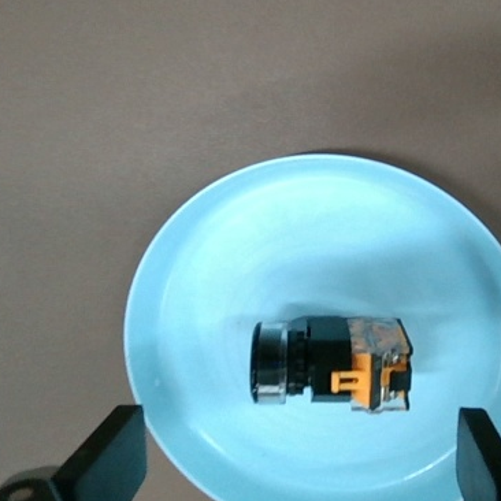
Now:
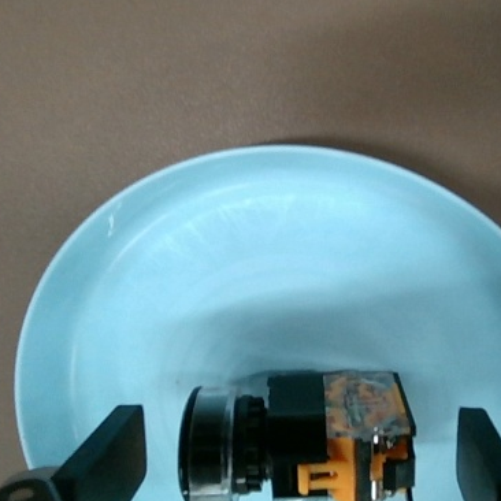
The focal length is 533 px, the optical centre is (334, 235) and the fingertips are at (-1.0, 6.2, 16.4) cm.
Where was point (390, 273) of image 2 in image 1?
[397, 245]
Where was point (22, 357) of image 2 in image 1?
[131, 300]
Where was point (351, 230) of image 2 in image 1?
[370, 214]
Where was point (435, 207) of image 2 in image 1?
[432, 200]
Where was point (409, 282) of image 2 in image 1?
[411, 252]
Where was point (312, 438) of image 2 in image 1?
[341, 355]
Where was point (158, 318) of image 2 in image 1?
[227, 274]
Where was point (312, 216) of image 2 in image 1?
[343, 204]
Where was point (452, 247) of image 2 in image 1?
[442, 228]
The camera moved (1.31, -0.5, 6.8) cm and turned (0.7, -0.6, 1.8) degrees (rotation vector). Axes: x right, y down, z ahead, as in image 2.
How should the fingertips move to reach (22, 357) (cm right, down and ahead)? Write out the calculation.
Same point in image 1: (131, 300)
Lens distortion: small
Corrected for the turn = (131, 300) rotated by (-0.7, 0.6, -1.8) degrees = (139, 313)
Parallax in x = 139 - 22 = 117 px
Pixels from centre = 139 - 334 = -195 px
Depth = (focal length * move right - pixels from centre * move ahead) / parallax = (533 * 1.31 - (-195) * 6.8) / 117 = (698.23 - (-1326)) / 117 = 2024.23 / 117 = 17.3 cm
Right of the camera = (x - centre x) * depth / focal length = (22 - 334) * 17.3 / 533 = -10.1 cm
Down from the camera = (y - centre y) * depth / focal length = (357 - 235) * 17.3 / 533 = 4.0 cm
From the fingertips = (right, down, depth) - fingertips = (-10.1, 4.0, 17.3) - (-1.0, 6.2, 16.4) = (-9.1, -2.2, 0.9) cm
Would the fingertips close on that exact spot? no
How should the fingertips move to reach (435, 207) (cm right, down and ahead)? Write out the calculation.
Same point in image 1: (432, 200)
Lens distortion: small
Corrected for the turn = (432, 200) rotated by (-0.7, 0.6, -1.8) degrees = (437, 203)
Parallax in y = 203 - 207 = -4 px, too small to triangulate
Depth by eye ≈ 14.8 cm
Right of the camera = (x - centre x) * depth / focal length = (435 - 334) * 14.8 / 533 = 2.8 cm
Down from the camera = (y - centre y) * depth / focal length = (207 - 235) * 14.8 / 533 = -0.8 cm
From the fingertips = (right, down, depth) - fingertips = (2.8, -0.8, 14.8) - (-1.0, 6.2, 16.4) = (3.8, -7.0, -1.6) cm
Would the fingertips close on that exact spot? no
